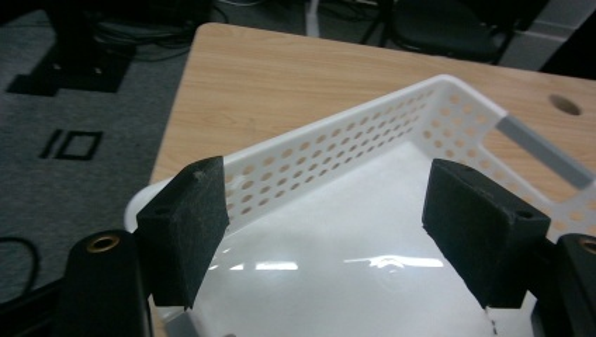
[request] From where this photo was taken, how far away is the spot at pixel column 304, row 97?
[reply] 36.0 centimeters
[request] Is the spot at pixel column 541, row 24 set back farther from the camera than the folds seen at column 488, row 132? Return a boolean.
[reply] no folds in this image
[request] Give a pixel on the basket, and its distance along the optical axis in cm.
[reply] column 392, row 132, 29.9 centimeters
